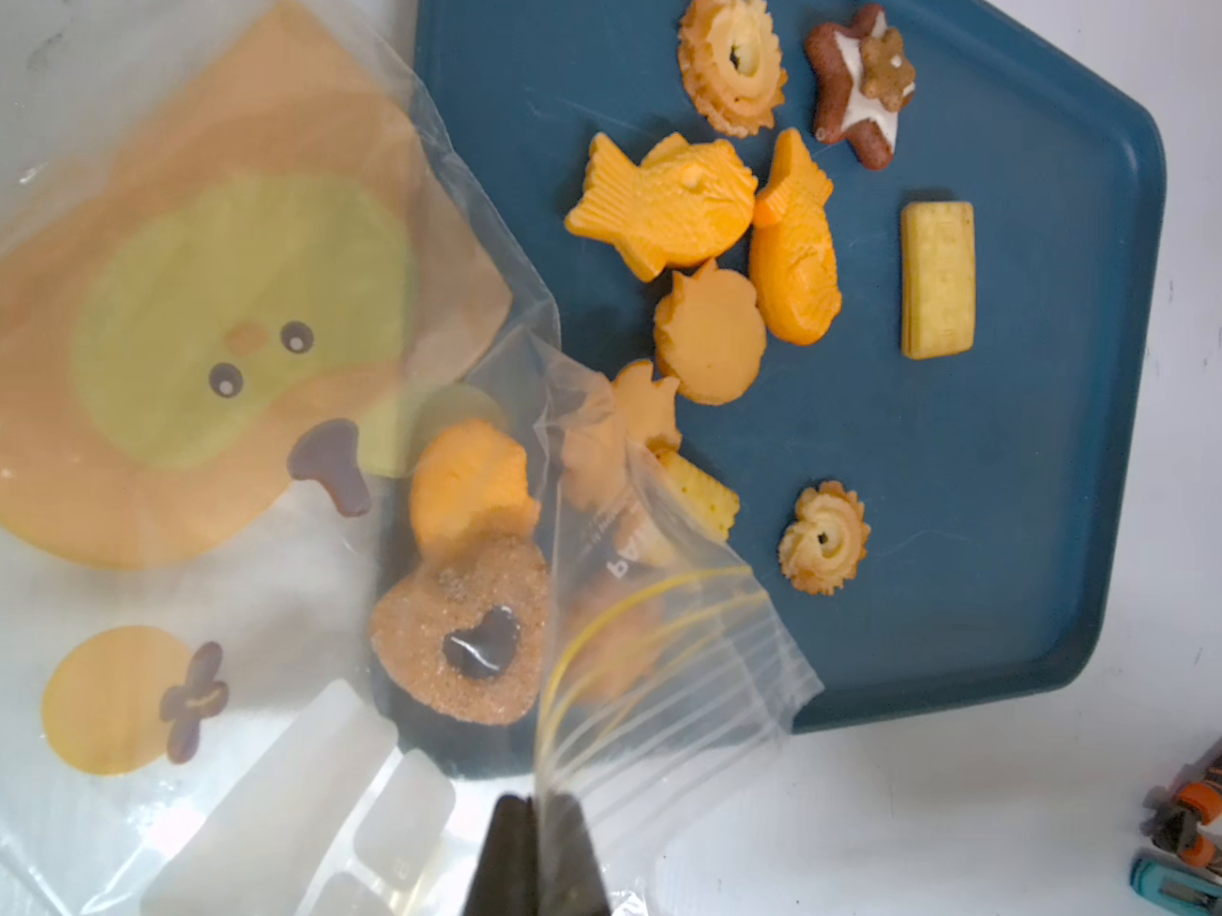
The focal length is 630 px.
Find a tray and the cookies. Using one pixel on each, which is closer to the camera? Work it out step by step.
Tray: at (1003, 545), depth ≈ 29.6 cm
Cookies: at (662, 212), depth ≈ 18.2 cm
Comparison: 18.2 < 29.6
Closer: cookies
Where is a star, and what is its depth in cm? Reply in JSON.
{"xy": [859, 85], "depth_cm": 21.4}
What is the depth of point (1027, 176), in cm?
27.8
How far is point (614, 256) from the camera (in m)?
0.19
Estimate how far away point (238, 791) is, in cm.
16.6
